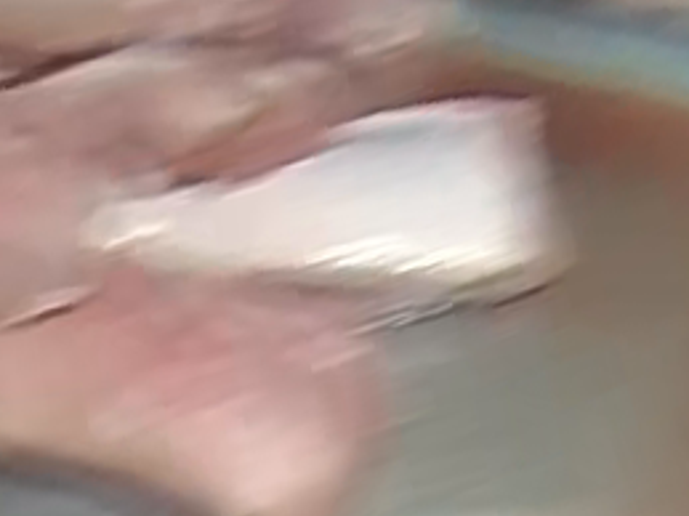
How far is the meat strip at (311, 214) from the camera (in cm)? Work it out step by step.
Opposite edges: (93, 214), (559, 214)
Physical span ~ 27.3 cm
Span in the image = 559 - 93 = 466 px
Focal length ~ 1620 px
Distance = focal length * physical span / span in the image = 1620 * 27.3 / 466 = 94.9 cm
